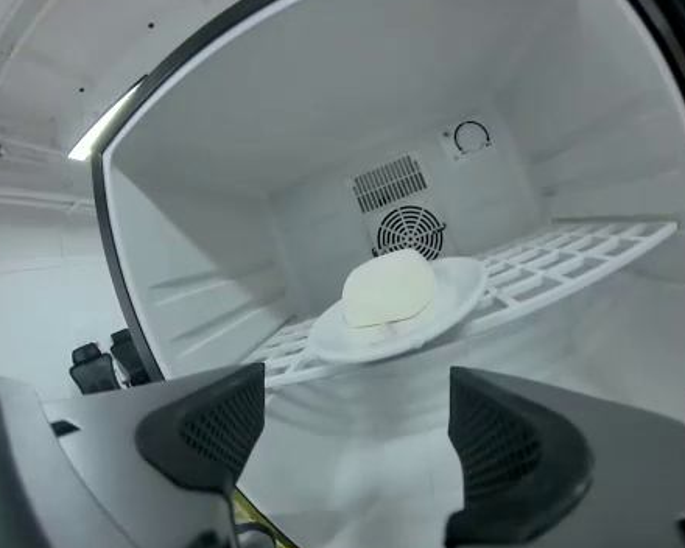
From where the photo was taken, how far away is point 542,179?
0.679 ft

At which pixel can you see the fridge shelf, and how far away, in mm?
[572,249], 129 mm

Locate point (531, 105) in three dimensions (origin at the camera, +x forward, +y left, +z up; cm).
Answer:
(16.5, -19.5, 17.4)

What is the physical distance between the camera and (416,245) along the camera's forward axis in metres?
0.28

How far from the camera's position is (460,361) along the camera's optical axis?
0.30 metres

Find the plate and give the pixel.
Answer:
(467, 284)

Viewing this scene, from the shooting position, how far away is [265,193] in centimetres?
30.6

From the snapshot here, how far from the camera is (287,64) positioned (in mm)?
117

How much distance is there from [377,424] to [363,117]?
1.333 ft

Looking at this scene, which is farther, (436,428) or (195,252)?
(436,428)

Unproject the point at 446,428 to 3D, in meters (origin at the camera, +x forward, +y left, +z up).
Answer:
(0.270, -0.135, -0.211)

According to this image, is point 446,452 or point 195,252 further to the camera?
point 446,452

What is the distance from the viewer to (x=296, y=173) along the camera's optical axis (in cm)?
28.2

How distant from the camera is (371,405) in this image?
13.29 inches

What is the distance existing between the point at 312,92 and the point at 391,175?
0.15m

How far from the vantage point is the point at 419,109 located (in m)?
0.22

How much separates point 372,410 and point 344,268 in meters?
0.22

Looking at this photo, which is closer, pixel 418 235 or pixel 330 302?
pixel 418 235

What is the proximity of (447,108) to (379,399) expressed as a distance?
40.9cm
